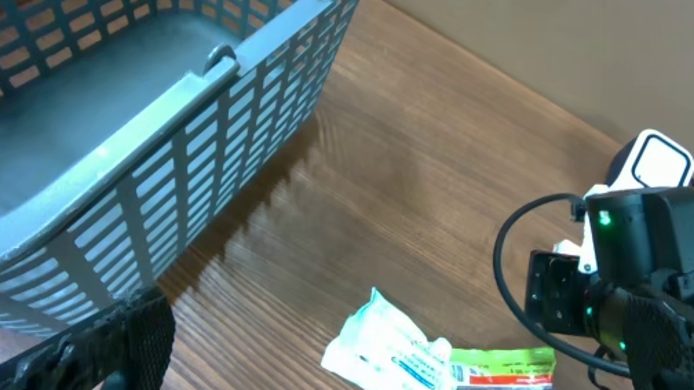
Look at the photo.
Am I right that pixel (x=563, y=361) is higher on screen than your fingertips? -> no
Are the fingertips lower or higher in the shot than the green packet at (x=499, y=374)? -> higher
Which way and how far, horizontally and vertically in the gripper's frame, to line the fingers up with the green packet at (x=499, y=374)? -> right: 9.3 centimetres, then down: 30.6 centimetres
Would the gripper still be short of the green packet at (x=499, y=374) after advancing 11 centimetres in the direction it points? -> yes
